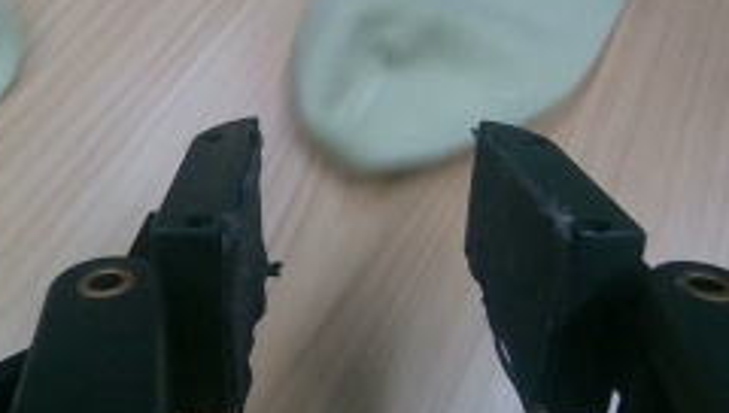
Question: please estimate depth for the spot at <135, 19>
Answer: About 16.9 centimetres

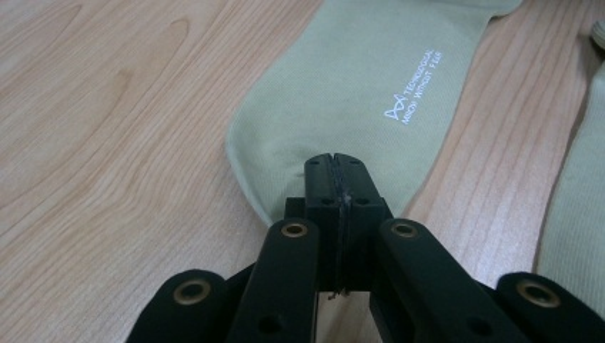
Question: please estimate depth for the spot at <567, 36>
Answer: About 14.3 centimetres

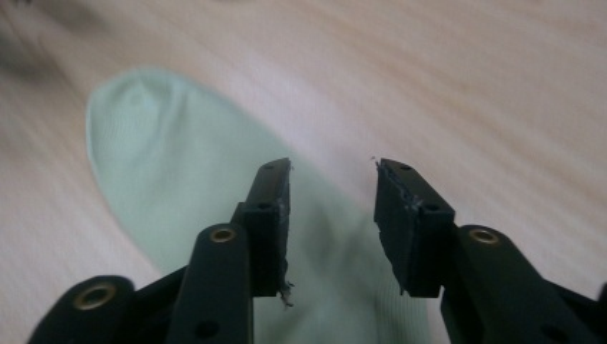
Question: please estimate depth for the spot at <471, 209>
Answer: About 13.9 centimetres

